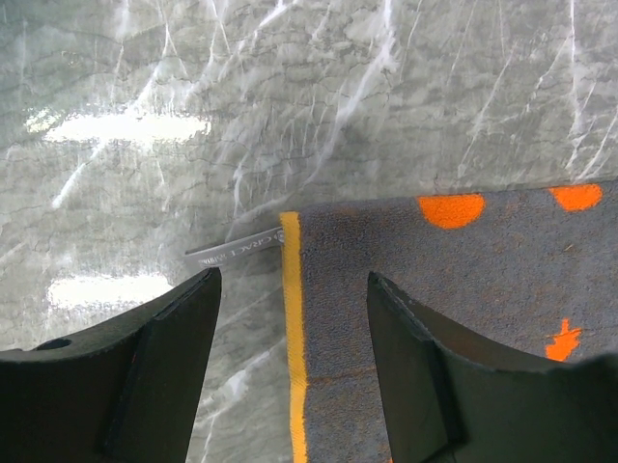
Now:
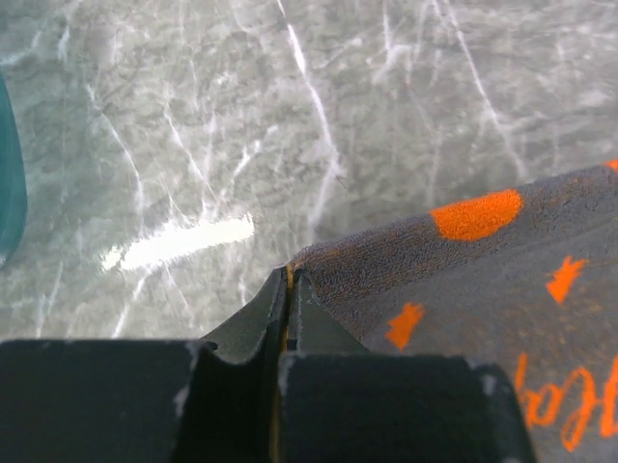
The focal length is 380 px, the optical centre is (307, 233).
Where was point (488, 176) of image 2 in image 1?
[543, 119]
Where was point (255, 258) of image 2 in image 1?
[262, 144]
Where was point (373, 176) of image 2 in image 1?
[424, 81]
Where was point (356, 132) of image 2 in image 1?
[422, 19]
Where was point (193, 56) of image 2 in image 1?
out of view
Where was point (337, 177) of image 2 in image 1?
[384, 70]
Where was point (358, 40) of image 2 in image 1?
out of view
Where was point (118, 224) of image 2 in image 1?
[85, 47]
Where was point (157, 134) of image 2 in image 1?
out of view
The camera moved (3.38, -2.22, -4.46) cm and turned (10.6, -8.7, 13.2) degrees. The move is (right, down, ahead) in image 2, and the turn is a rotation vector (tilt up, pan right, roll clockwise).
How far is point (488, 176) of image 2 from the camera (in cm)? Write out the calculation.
Same point in image 1: (543, 119)
Lens distortion: small
Corrected for the turn = (543, 119) rotated by (-10.6, 8.7, -13.2) degrees = (588, 124)
Shift in x = 588 - 488 = 100 px
Pixels from centre = 588 - 307 = 281 px
Depth = (focal length * move right - pixels from centre * move ahead) / shift = (380 * 3.38 - 281 * (-4.46)) / 100 = (1284.4 - (-1253.26)) / 100 = 2537.66 / 100 = 25.4 cm
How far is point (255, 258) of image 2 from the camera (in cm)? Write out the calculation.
Same point in image 1: (262, 144)
Lens distortion: small
Corrected for the turn = (262, 144) rotated by (-10.6, 8.7, -13.2) degrees = (309, 221)
Shift in x = 309 - 255 = 54 px
Pixels from centre = 309 - 307 = 2 px
Depth = (focal length * move right - pixels from centre * move ahead) / shift = (380 * 3.38 - 2 * (-4.46)) / 54 = (1284.4 - (-8.92)) / 54 = 1293.32 / 54 = 24.0 cm
